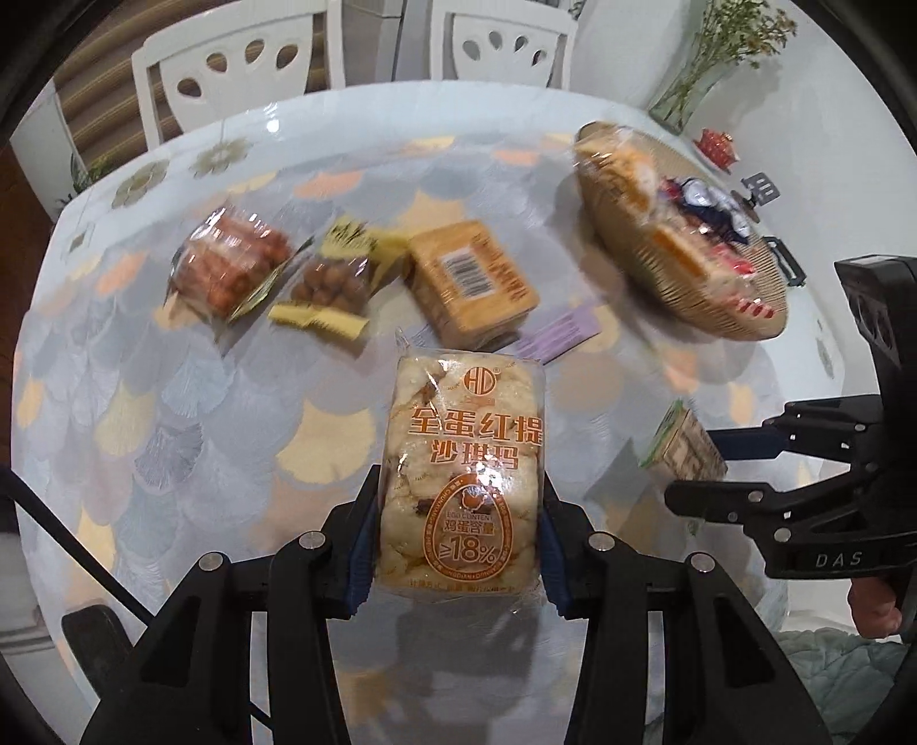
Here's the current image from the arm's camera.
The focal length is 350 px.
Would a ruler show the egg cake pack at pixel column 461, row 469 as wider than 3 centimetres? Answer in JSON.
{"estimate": true}
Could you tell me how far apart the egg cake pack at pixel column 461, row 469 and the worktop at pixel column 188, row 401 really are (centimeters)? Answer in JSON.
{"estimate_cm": 18.2}
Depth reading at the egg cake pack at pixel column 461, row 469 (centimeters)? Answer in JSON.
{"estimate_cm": 9.2}
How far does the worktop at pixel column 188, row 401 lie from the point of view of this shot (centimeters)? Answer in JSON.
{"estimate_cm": 17.0}
